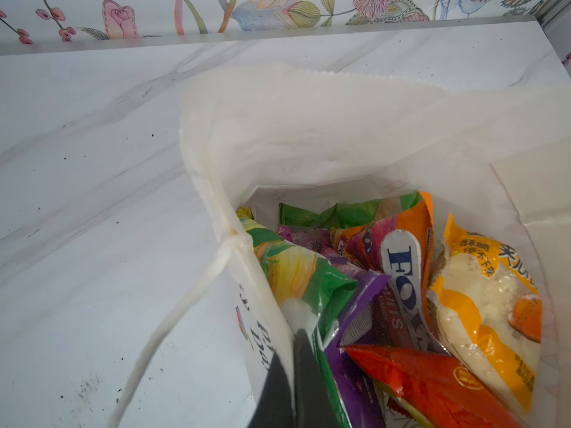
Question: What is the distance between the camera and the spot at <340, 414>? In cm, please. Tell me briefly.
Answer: Close to 10.5 centimetres.

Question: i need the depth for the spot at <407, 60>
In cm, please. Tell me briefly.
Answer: Looks like 44.5 centimetres.

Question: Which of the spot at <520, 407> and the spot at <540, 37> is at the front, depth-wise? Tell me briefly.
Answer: Pretty sure it's the spot at <520, 407>.

